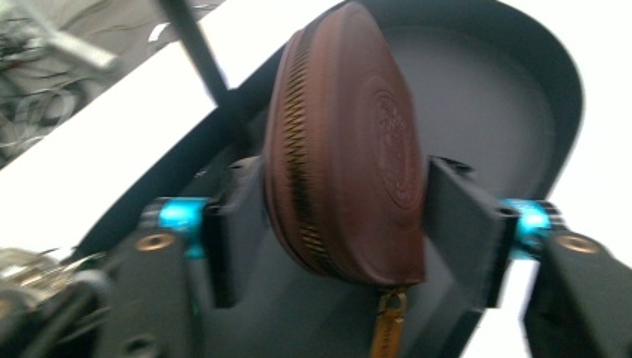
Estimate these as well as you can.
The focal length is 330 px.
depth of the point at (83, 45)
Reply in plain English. The point at (83, 45) is at a depth of 122.9 cm.
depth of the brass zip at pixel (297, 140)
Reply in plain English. The brass zip at pixel (297, 140) is at a depth of 8.6 cm.
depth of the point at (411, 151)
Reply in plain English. The point at (411, 151) is at a depth of 12.3 cm.
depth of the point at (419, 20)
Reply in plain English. The point at (419, 20) is at a depth of 21.2 cm.
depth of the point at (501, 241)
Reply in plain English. The point at (501, 241) is at a depth of 7.3 cm.
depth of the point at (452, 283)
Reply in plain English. The point at (452, 283) is at a depth of 14.6 cm.
